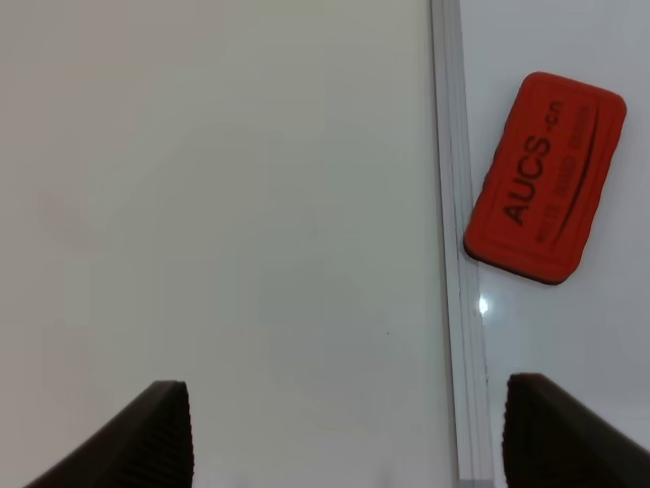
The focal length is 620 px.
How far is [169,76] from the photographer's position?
397 mm

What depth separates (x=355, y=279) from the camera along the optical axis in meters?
0.347

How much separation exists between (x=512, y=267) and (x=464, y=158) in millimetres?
72

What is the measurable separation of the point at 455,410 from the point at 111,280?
20.7 cm

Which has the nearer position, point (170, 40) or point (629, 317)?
point (629, 317)

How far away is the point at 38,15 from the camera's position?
0.422 metres

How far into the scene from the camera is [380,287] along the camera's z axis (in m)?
0.344

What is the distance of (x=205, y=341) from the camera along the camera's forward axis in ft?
1.139

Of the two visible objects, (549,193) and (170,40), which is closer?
(549,193)

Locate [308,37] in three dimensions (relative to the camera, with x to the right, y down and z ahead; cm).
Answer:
(-1.0, -12.9, 39.4)

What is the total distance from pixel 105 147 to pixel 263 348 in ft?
0.533

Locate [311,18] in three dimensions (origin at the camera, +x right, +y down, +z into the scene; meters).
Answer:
(-0.008, -0.142, 0.397)

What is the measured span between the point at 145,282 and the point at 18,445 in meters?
0.111

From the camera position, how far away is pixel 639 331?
32.2 centimetres

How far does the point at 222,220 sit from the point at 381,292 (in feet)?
0.338

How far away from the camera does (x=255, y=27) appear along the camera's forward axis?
0.400 m

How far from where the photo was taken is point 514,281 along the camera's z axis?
1.104 ft

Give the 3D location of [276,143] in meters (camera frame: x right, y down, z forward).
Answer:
(-0.029, -0.059, 0.375)

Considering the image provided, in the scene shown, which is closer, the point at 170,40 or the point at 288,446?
the point at 288,446

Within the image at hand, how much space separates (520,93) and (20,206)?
11.95 inches

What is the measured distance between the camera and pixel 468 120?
0.365m
